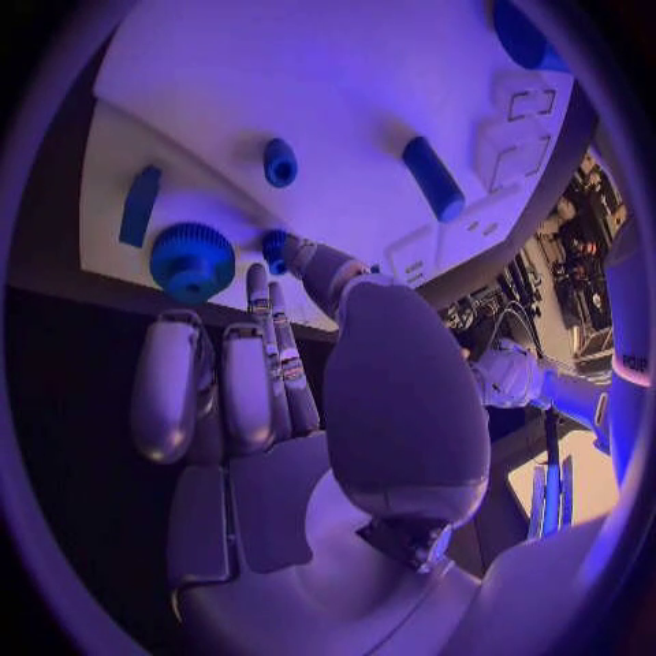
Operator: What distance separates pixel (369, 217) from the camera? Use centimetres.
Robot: Estimated at 12.8 cm.
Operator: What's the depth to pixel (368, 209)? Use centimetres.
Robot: I'd estimate 11.9 cm.
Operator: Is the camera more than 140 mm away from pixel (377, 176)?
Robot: no
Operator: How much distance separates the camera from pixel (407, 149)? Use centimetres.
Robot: 7.3 cm, roughly.
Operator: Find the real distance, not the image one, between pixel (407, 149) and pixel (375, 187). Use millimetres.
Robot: Close to 30 mm.
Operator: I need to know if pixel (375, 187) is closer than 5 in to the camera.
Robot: yes
